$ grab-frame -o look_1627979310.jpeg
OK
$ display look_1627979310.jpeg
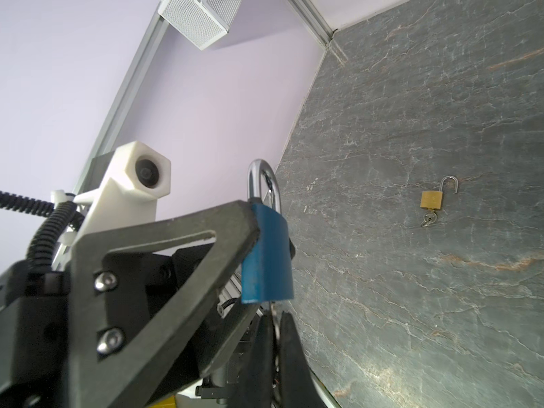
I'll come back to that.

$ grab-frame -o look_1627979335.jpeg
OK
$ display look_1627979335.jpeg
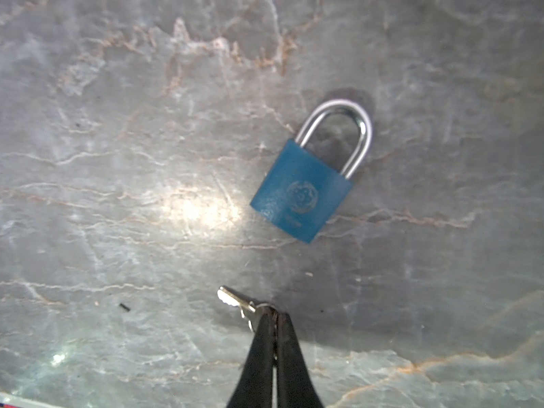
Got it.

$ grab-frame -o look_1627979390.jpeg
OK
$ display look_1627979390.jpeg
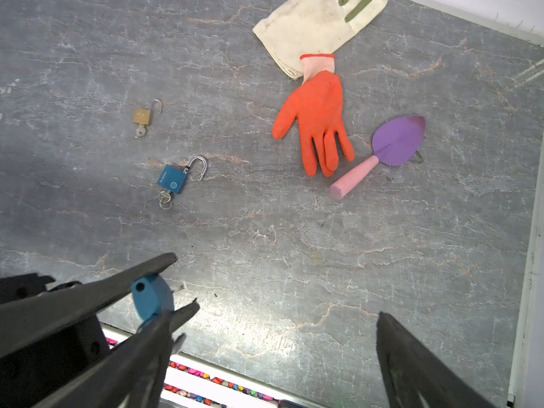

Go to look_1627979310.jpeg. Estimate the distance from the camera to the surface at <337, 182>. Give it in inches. 18.6 inches
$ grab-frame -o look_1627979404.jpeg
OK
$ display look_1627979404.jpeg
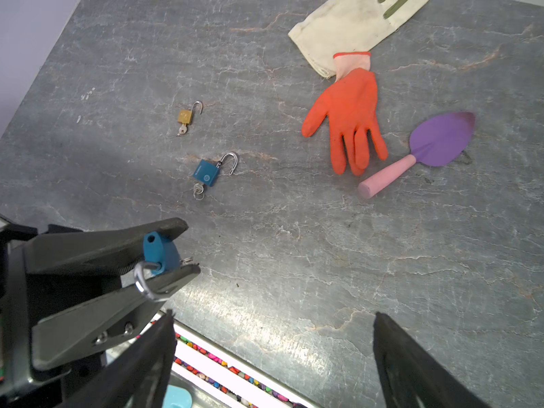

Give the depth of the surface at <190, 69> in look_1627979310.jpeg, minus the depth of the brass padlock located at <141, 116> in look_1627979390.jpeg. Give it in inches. 5.3 inches
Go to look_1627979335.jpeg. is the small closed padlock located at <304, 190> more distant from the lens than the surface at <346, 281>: no
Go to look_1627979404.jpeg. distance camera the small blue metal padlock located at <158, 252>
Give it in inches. 5.5 inches
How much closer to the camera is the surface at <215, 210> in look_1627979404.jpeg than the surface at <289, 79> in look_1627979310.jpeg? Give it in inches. 10.0 inches
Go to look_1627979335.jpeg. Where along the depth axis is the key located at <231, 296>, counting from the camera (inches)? 4.0 inches
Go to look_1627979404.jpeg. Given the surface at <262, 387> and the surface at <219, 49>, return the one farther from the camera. the surface at <219, 49>
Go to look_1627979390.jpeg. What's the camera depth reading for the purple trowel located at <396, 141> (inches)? 15.7 inches
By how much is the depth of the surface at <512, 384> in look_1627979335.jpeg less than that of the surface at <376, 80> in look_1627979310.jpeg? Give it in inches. 15.0 inches
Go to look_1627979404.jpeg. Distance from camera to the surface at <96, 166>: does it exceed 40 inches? no
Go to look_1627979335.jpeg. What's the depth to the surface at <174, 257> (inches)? 3.9 inches
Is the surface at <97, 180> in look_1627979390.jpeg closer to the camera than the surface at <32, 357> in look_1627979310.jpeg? no
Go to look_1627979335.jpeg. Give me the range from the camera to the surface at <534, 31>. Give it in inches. 2.3 inches
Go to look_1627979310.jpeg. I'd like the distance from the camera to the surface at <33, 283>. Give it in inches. 3.7 inches
